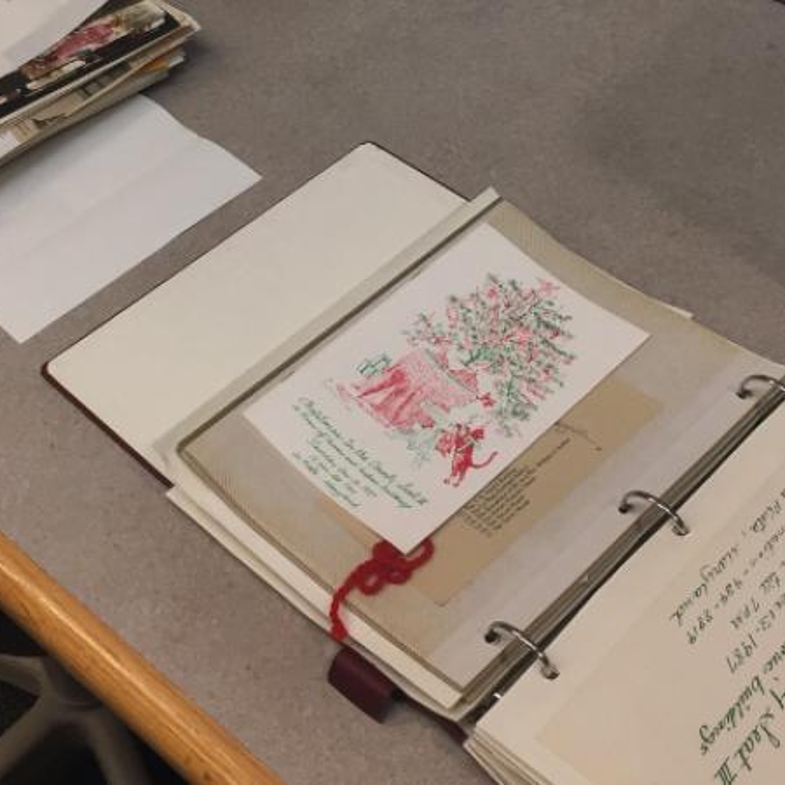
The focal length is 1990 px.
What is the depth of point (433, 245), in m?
1.319
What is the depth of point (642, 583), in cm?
114.3
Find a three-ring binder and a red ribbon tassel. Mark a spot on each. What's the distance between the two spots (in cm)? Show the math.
Three-ring binder: at (653, 517), depth ≈ 116.9 cm
Red ribbon tassel: at (377, 578), depth ≈ 114.7 cm
Difference in the image plane ≈ 16.5 cm
Depth difference = 116.9 − 114.7 = 2.2 cm
Distance = √(difference in the image plane² + depth difference²) = √(16.5² + 2.2²) = 16.6 cm
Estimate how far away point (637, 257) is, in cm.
133.2
